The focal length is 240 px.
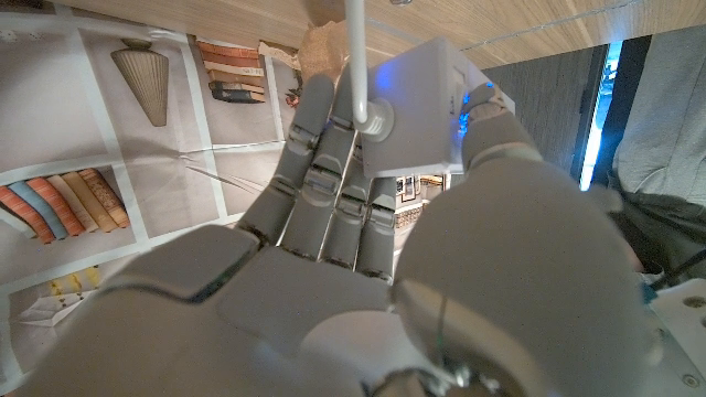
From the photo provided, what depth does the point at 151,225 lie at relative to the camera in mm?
481

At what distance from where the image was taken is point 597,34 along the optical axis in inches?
19.42

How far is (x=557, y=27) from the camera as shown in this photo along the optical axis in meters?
0.458

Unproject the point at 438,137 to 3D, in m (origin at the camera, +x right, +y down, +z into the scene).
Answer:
(0.034, -0.027, 0.104)

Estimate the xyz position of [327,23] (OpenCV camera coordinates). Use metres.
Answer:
(-0.051, -0.288, 0.417)

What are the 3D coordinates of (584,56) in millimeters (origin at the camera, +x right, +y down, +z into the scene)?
(1299, -795, 1404)

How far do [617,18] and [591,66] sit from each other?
137.6cm

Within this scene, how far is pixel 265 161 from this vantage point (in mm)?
616

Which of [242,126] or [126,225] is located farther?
[242,126]

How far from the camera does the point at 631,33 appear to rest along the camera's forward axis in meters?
0.490

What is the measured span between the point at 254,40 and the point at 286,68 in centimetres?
11.0

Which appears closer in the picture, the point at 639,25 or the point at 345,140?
the point at 345,140

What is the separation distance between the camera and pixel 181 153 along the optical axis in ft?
1.673

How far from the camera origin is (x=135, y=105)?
45.2 cm

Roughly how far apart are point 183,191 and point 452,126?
57.8cm

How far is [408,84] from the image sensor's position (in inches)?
4.36

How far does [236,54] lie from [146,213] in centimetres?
35.8

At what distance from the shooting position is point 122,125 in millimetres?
451

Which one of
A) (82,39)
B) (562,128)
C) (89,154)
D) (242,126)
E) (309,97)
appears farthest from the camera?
(562,128)

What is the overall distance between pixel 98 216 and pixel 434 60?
1.961 feet

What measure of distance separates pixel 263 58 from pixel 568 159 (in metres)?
1.850

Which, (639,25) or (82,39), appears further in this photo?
(639,25)

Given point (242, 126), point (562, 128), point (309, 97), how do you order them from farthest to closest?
point (562, 128), point (242, 126), point (309, 97)
